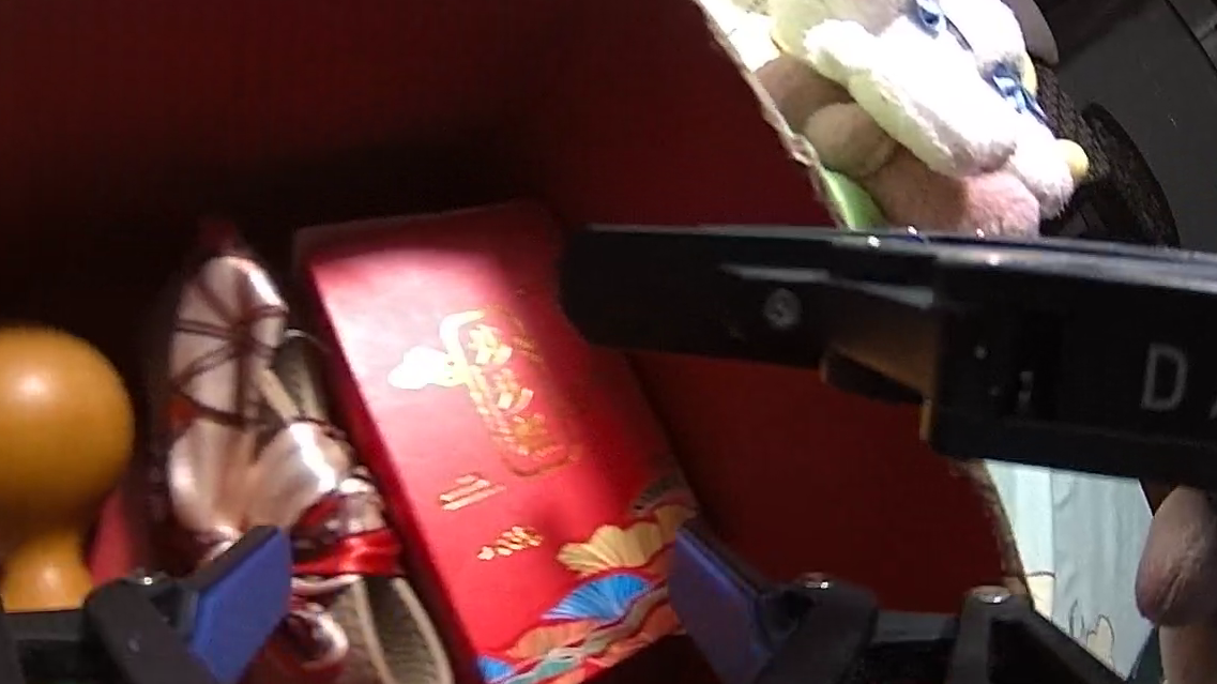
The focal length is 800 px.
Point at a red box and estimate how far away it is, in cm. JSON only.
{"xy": [514, 444], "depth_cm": 19.7}
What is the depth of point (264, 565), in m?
0.128
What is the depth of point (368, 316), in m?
0.197
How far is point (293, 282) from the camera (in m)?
0.201
